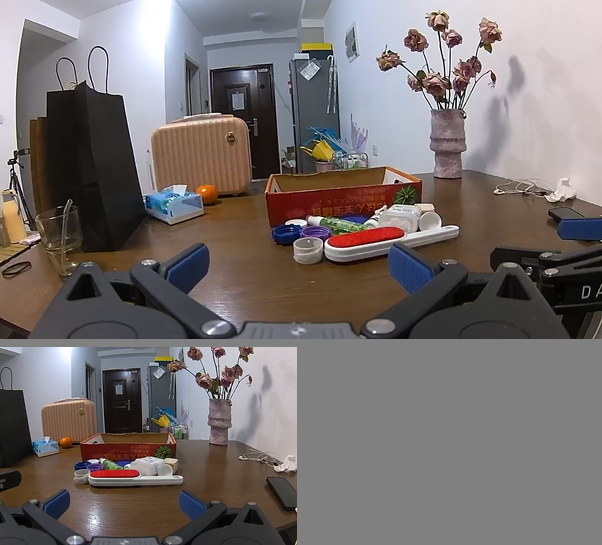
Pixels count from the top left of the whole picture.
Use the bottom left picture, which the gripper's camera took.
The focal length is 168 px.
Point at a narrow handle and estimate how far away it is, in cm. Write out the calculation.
Position in the image: (168, 479)
Edges: (133, 481), (183, 479)
Size in pixels = √((183 − 133)² + (481 − 479)²) = 50 px
True size ≈ 12.2 cm
Depth = focal length × true size / size in pixels = 168 × 12.2 / 50 = 41.0 cm
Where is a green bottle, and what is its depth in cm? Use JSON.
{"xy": [112, 465], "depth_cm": 47.3}
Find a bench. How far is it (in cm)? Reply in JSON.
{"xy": [125, 512], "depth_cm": 29.8}
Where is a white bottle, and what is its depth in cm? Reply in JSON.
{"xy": [148, 465], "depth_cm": 42.5}
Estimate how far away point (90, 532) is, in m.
0.244
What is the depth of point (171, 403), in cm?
318.6
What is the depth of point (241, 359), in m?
0.697
